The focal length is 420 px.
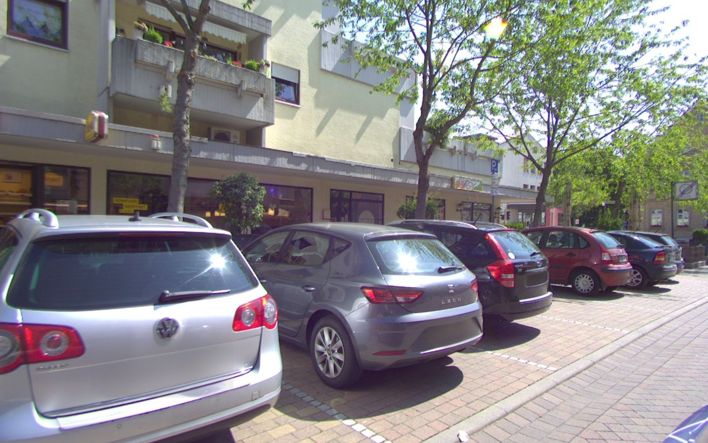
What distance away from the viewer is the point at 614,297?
9.14 m

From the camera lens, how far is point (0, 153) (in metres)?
9.38

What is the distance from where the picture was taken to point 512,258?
5.52m

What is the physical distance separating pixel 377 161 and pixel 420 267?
13.9 metres

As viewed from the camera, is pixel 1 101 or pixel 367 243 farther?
pixel 1 101

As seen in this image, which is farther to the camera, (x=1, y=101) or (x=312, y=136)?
(x=312, y=136)

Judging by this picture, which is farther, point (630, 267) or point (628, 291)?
point (628, 291)

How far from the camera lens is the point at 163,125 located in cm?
1175

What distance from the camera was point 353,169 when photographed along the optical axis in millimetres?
13693

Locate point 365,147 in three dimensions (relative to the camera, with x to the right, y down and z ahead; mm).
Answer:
(476, -2845, 16958)

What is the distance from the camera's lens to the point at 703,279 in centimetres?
1379

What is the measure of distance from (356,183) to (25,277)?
14.8m

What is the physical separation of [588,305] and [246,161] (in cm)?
843

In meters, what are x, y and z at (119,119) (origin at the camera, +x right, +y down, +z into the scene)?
(-6.17, -2.60, 11.02)

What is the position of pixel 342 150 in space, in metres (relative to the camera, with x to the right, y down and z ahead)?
(-0.47, -2.59, 16.13)

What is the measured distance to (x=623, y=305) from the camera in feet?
26.7

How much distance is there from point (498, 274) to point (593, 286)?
5.34m

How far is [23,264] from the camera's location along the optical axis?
80.3 inches

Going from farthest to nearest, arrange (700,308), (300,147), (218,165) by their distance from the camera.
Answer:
1. (300,147)
2. (218,165)
3. (700,308)

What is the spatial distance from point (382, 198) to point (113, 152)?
10432mm

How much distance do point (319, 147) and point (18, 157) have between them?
8837mm

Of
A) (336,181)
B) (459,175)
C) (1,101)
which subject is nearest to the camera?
(1,101)

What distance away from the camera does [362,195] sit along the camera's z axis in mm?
19729
